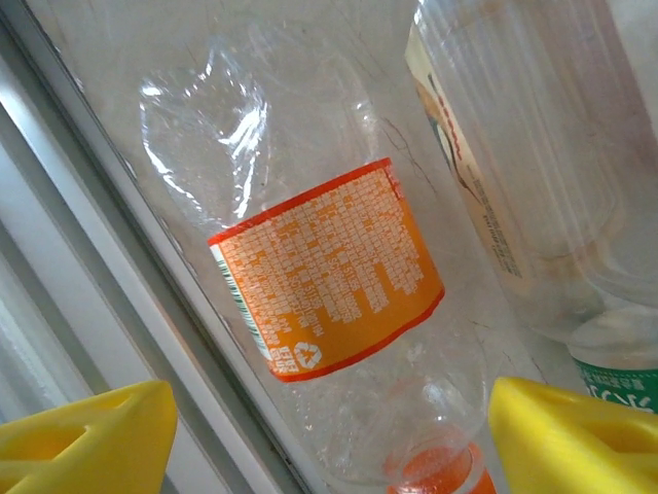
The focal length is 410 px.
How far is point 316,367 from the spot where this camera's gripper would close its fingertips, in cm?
0.8

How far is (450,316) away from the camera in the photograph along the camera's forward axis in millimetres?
146

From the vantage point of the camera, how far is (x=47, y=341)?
17.0 cm

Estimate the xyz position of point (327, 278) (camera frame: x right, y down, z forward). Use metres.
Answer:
(0.001, 0.007, 0.092)

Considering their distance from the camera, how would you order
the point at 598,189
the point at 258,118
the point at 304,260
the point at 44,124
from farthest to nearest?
the point at 44,124
the point at 598,189
the point at 258,118
the point at 304,260

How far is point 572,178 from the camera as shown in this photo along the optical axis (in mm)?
136

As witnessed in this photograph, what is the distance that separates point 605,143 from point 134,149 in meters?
0.168

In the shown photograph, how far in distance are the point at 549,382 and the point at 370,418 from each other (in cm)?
7.8

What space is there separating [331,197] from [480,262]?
7.6cm

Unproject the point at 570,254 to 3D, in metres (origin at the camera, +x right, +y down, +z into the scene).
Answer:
(0.073, 0.002, 0.120)

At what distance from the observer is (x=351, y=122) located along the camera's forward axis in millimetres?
118

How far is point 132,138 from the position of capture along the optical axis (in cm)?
15.4

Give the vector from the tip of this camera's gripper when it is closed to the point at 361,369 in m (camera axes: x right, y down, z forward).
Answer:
(0.008, -0.006, 0.005)

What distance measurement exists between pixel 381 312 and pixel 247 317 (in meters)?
0.034

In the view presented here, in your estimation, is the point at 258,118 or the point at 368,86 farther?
the point at 368,86

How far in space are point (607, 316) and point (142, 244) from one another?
0.515 ft

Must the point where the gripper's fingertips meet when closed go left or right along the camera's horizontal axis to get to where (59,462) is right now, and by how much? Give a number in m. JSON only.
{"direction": "left", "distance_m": 0.040}

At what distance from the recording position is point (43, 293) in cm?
16.7

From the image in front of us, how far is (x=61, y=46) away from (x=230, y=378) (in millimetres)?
144

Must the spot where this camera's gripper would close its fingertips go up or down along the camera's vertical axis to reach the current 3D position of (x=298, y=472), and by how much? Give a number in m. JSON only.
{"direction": "down", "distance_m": 0.055}

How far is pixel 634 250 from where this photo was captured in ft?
0.446

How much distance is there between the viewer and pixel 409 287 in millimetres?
98

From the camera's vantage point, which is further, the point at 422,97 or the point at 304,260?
the point at 422,97

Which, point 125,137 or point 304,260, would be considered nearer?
point 304,260

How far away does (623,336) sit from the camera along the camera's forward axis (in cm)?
10.2

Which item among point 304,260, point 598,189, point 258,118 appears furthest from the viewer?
point 598,189

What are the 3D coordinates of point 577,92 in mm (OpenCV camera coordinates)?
(84, -52, 133)
